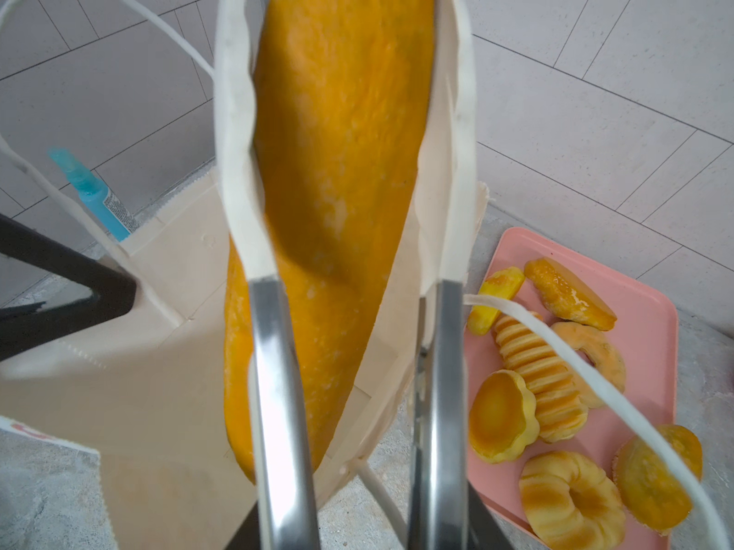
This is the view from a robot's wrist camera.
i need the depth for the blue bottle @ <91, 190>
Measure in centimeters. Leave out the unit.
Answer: 32.4
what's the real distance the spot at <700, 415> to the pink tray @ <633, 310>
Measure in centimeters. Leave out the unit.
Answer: 14.3
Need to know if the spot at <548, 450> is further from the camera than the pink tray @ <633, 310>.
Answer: no
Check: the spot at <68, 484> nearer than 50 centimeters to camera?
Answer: yes
